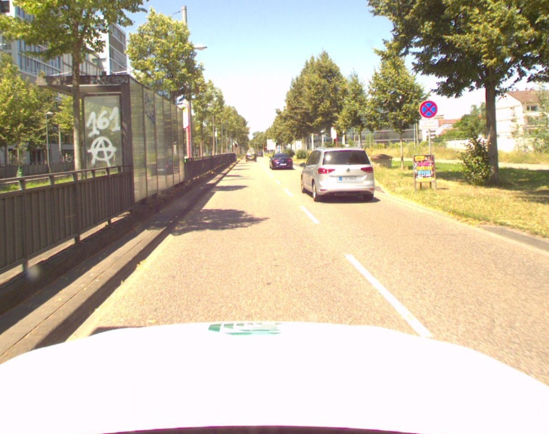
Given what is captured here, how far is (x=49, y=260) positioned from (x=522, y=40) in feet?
51.5

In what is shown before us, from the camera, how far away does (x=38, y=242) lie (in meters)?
4.90

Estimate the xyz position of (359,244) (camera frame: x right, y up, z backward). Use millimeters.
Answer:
(1363, -419, -7735)

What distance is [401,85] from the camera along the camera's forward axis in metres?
26.5

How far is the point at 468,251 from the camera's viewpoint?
7284 millimetres

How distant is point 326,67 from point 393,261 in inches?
1674

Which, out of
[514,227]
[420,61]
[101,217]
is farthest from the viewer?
[420,61]

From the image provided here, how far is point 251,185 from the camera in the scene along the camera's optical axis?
2114 centimetres

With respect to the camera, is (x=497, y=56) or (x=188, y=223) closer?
(x=188, y=223)

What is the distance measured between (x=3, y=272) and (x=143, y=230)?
4110 millimetres

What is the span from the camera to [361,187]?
1276 centimetres

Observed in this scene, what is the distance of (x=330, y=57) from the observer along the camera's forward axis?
4665cm

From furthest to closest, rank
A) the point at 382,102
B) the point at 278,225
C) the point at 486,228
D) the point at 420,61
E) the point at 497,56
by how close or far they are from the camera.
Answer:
the point at 382,102
the point at 420,61
the point at 497,56
the point at 278,225
the point at 486,228

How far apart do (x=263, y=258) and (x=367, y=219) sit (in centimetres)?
438

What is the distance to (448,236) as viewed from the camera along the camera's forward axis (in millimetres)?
8462

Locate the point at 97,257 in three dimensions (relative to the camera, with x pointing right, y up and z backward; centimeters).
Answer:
(-238, -53, -604)

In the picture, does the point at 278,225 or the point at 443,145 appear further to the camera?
the point at 443,145

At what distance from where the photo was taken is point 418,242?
25.9 ft

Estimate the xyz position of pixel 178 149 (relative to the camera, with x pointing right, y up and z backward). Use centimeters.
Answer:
(-324, 220, -1470)

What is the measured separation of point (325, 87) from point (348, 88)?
8921mm

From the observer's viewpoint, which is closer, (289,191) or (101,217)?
(101,217)

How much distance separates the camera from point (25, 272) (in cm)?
464

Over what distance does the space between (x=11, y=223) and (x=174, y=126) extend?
10.4m
